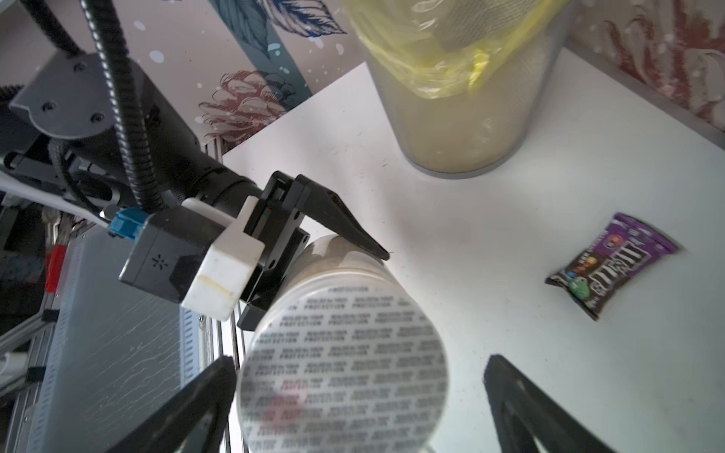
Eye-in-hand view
Of the two, the lid located at column 341, row 373 and the spot at column 509, row 100, which is closest to the camera? -> the lid located at column 341, row 373
Out of the spot at column 558, row 176 and the spot at column 426, row 382, which one is the farther away? -> the spot at column 558, row 176
How far do you reckon the spot at column 509, row 100 is from the lid located at column 341, row 373? Roughly is fine. -> ~0.31 m
